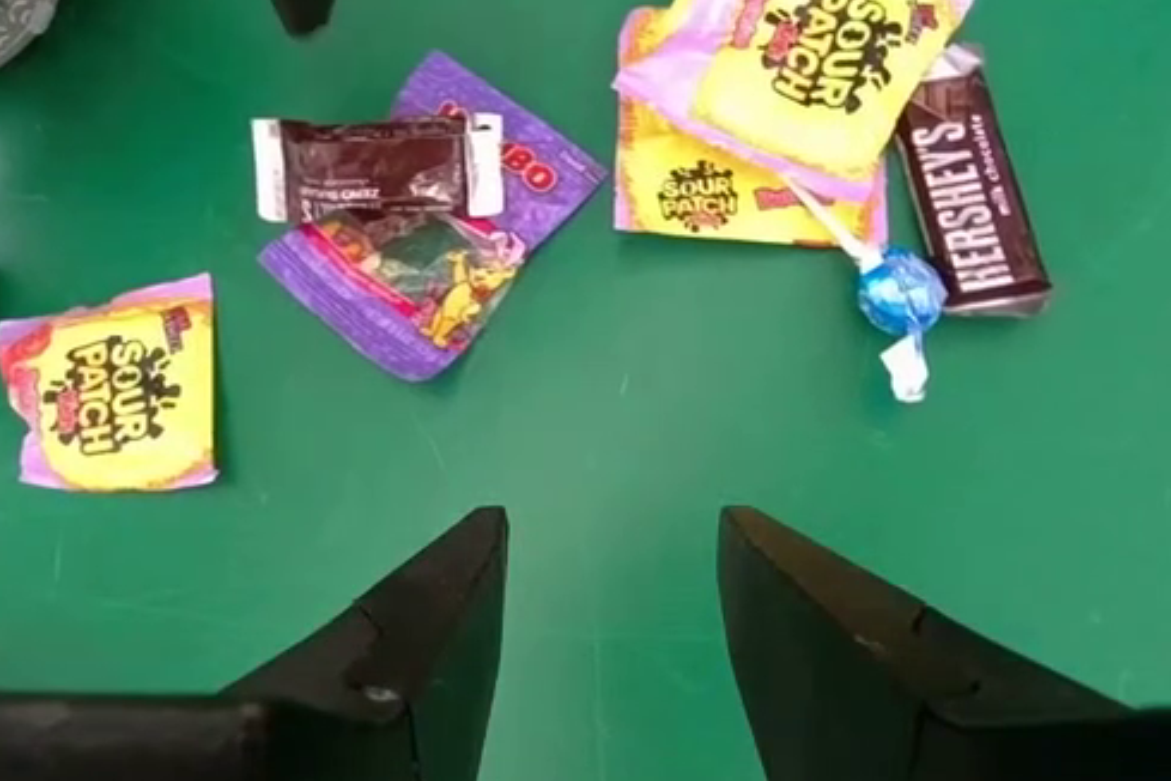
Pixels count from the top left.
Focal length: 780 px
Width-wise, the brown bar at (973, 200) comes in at 2.8 centimetres.
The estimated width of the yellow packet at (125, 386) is 6.2 centimetres.
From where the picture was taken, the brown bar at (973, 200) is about 21.6 centimetres away.
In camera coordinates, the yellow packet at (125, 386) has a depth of 24.8 centimetres.
